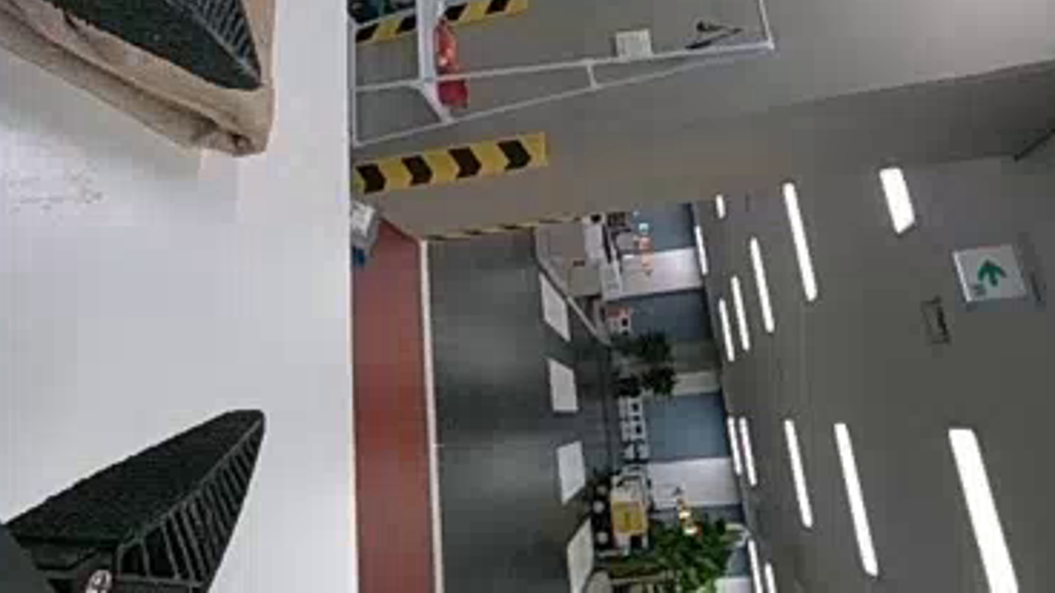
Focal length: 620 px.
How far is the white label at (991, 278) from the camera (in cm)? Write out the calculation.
Actual size ≈ 22.3 cm
Opposite edges: (989, 247), (993, 298)
Size in pixels = √((993 - 989)² + (298 - 247)²) = 51 px
Depth = focal length × actual size / size in pixels = 620 × 22.3 / 51 = 271.1 cm
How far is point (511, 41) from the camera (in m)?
2.42
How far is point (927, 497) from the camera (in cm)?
409.9
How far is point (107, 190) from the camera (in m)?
0.34
